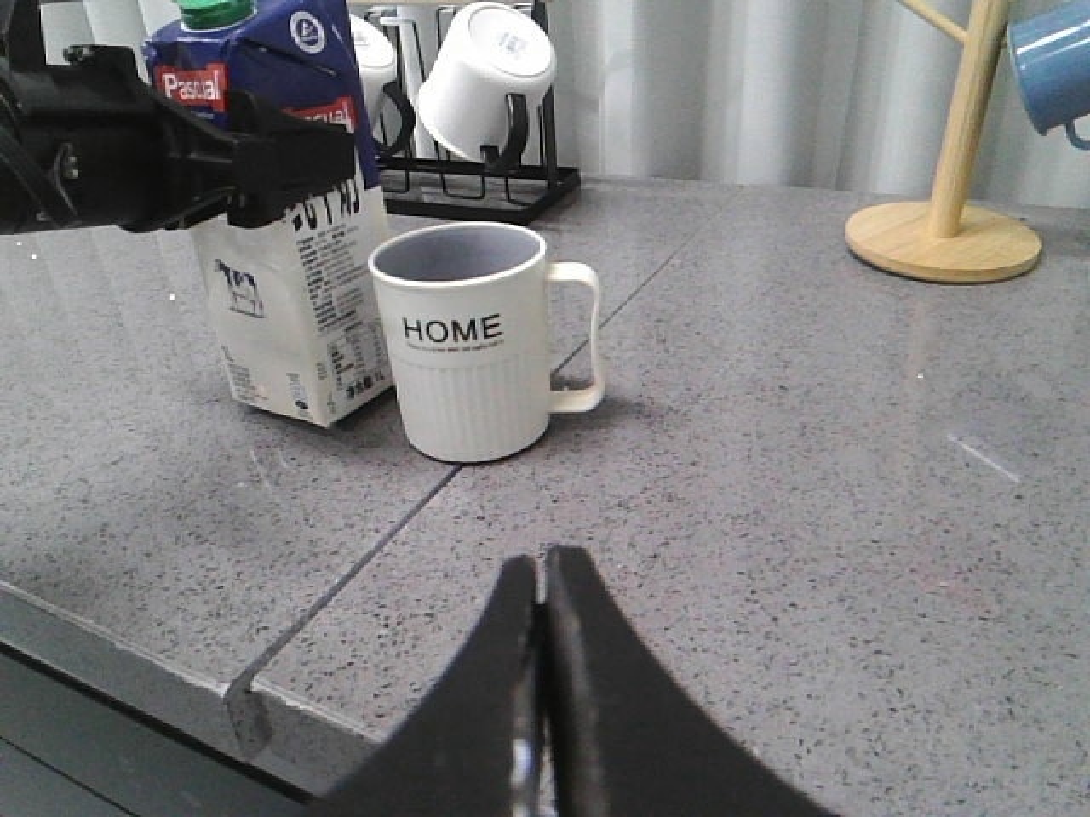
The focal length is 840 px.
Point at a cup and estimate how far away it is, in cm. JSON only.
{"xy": [464, 285], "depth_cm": 35.5}
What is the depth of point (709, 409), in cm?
43.5
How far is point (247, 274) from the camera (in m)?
0.397
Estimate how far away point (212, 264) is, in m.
0.409
